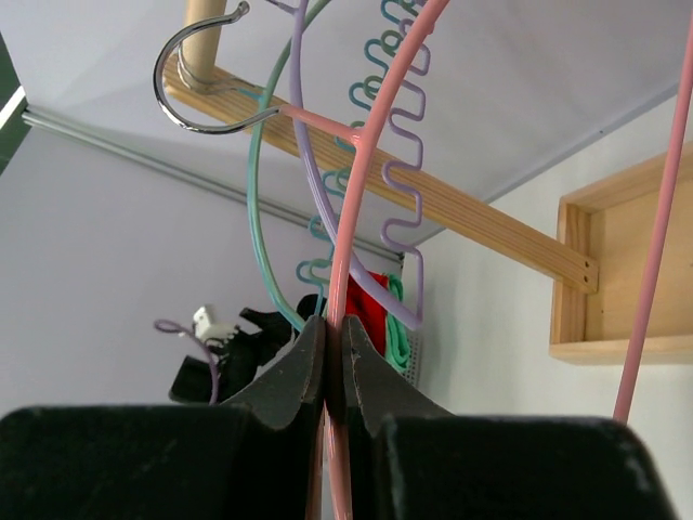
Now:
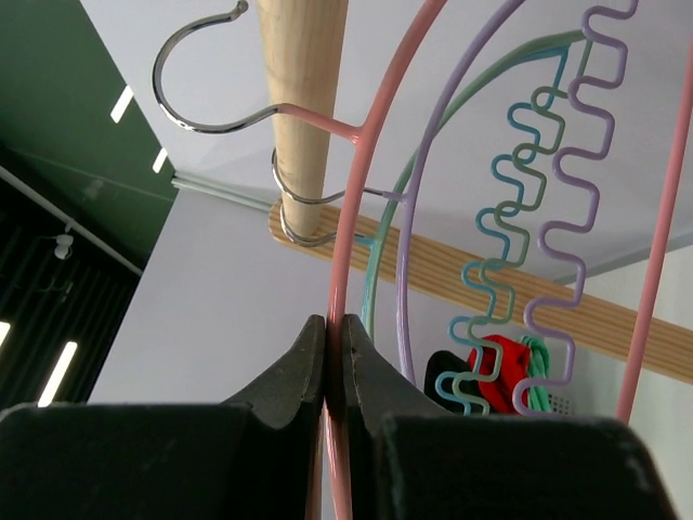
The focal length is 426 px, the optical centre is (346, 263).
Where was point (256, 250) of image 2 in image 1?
[122, 199]
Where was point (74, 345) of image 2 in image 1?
out of view
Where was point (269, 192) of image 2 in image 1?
[139, 139]
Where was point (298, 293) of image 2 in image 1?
[167, 245]
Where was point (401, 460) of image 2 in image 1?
on the gripper
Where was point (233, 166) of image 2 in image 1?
[102, 102]
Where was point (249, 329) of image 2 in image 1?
[111, 279]
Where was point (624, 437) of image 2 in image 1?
on the gripper
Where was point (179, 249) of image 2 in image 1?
[28, 190]
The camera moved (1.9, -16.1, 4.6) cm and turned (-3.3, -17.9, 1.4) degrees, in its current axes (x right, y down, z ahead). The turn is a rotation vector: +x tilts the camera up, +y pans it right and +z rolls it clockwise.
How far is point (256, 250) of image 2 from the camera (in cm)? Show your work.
In image 1: (122, 199)
Lens distortion: small
With the camera's turn undone = (122, 199) rotated by (3.3, 17.9, -1.4) degrees = (269, 185)
Parallax in y = 185 - 250 = -65 px
Pixels from centre = 185 - 263 = -78 px
Depth = (focal length × move down - pixels from centre × move ahead) / parallax = (426 × (-16.1) - (-78) × 4.6) / (-65) = (-6858.6 - (-358.8)) / (-65) = -6499.8 / (-65) = 100.0 cm
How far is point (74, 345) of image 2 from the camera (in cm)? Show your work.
In image 1: out of view, so can't triangulate
Depth by eye ≈ 279.8 cm
